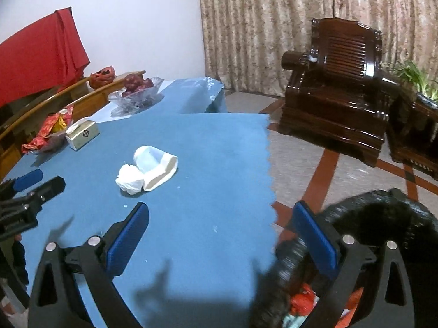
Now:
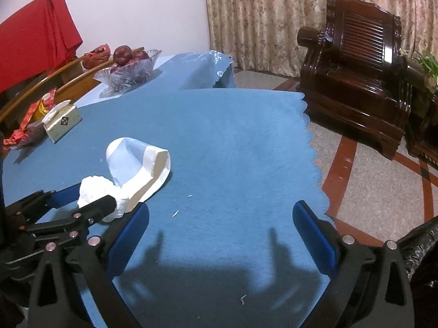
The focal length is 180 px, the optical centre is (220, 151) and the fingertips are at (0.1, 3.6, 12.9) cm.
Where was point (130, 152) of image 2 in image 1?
[152, 155]
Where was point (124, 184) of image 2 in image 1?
[146, 172]
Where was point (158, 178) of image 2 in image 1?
[169, 173]
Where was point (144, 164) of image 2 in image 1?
[161, 163]
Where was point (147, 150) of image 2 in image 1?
[164, 155]
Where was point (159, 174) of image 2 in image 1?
[170, 170]
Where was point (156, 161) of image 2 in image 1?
[169, 162]
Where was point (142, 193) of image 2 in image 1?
[158, 179]
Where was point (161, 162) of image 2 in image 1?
[172, 163]
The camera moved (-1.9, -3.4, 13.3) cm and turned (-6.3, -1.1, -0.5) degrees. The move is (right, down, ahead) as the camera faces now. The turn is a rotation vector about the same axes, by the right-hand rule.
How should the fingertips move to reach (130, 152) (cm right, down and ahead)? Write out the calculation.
Match in image 1: (152, 155)
Lens distortion: too large to triangulate
Depth by eye ≈ 19.0 cm
Right of the camera ≈ -10.4 cm
Down from the camera ≈ 0.2 cm
Offset = (right, down, depth) - fingertips = (-10.4, 0.2, 19.0) - (0.1, 3.6, 12.9) = (-10.5, -3.4, 6.1) cm
Between the fingers? no
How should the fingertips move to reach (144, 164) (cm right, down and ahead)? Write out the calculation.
Match in image 1: (161, 163)
Lens distortion: small
Without the rotation = (161, 163) rotated by (6.3, 1.1, 0.5) degrees = (165, 143)
Disparity in x = 165 - 144 = 21 px
Pixels from centre = 165 - 220 = -55 px
Depth = (focal length × move right - pixels from centre × move ahead) / disparity = (180 × (-1.9) - (-55) × 13.3) / 21 = (-342 - (-731.5)) / 21 = 389.5 / 21 = 18.5 cm
Right of the camera ≈ -8.5 cm
Down from the camera ≈ 1.5 cm
Offset = (right, down, depth) - fingertips = (-8.5, 1.5, 18.5) - (0.1, 3.6, 12.9) = (-8.6, -2.1, 5.6) cm
Between the fingers? no
